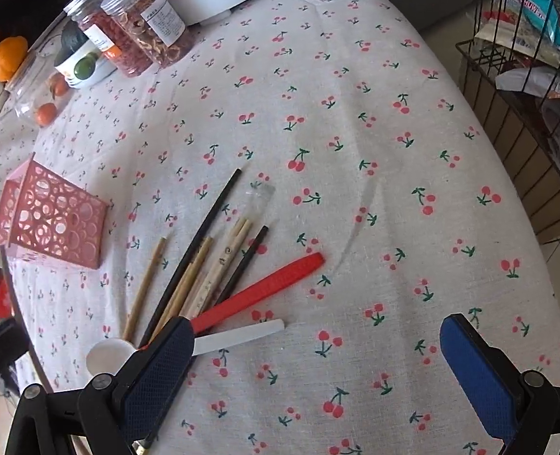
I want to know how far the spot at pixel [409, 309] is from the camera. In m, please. 0.144 m
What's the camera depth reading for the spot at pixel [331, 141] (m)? 0.195 m
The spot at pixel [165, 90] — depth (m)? 0.280 m
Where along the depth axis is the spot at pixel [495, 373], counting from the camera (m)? 0.060 m
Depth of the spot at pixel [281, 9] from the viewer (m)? 0.267 m
